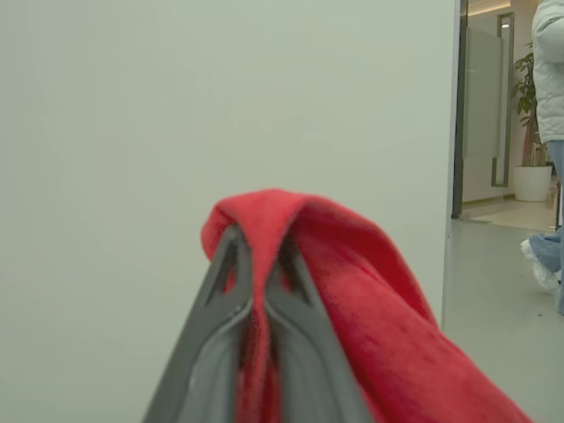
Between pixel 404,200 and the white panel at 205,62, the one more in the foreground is the white panel at 205,62.
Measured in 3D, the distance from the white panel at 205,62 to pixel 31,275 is 36.3 centimetres.
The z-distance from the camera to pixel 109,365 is 57.0 centimetres.
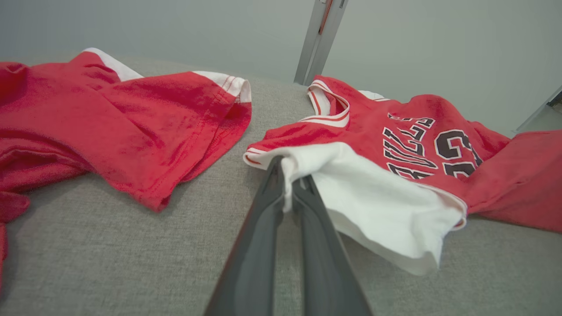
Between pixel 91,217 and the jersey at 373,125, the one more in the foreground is pixel 91,217.
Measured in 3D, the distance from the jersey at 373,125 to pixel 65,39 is 79.9 centimetres.
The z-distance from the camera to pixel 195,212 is 15.2 centimetres.
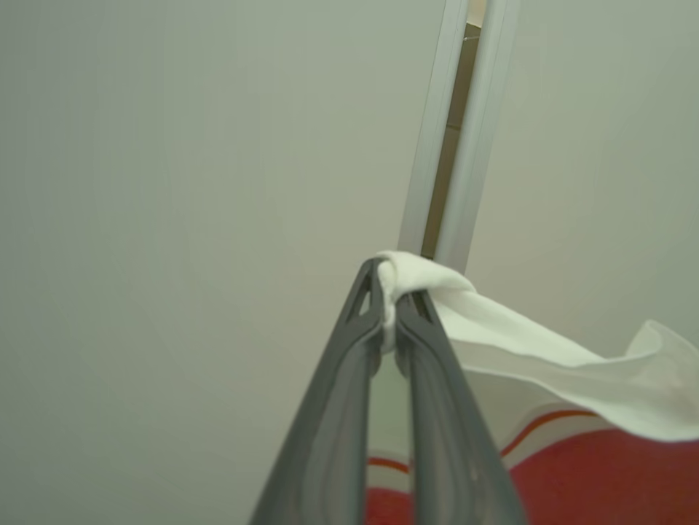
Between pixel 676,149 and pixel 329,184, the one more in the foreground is pixel 329,184.
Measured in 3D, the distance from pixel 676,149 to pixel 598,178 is 15.4 centimetres.
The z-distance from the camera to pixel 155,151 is 33.9 centimetres.
